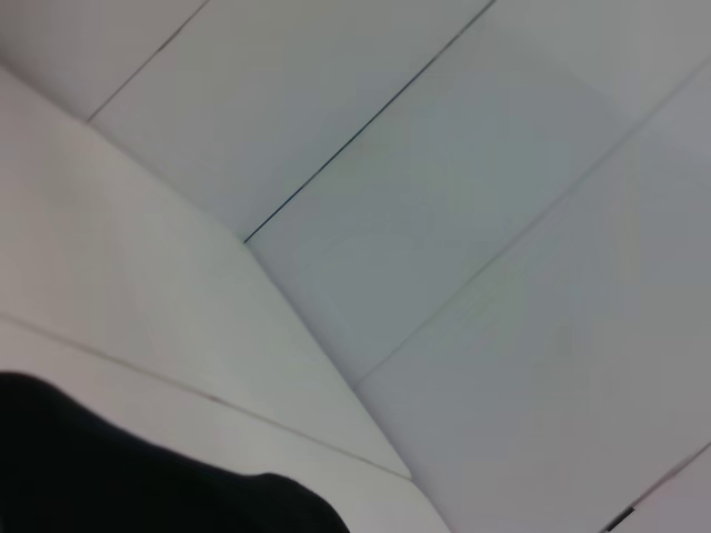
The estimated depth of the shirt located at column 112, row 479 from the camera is 14.0 inches.
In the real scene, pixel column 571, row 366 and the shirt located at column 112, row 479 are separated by 26.1 inches, point to point.
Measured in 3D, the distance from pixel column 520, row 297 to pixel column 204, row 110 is 21.0 inches.
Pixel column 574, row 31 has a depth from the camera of 41.8 inches.
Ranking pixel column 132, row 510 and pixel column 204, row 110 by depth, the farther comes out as pixel column 204, row 110.
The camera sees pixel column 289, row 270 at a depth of 44.7 inches.
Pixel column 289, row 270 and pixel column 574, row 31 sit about 23.2 inches from each other.
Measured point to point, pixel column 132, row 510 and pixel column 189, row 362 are 8.6 inches apart.
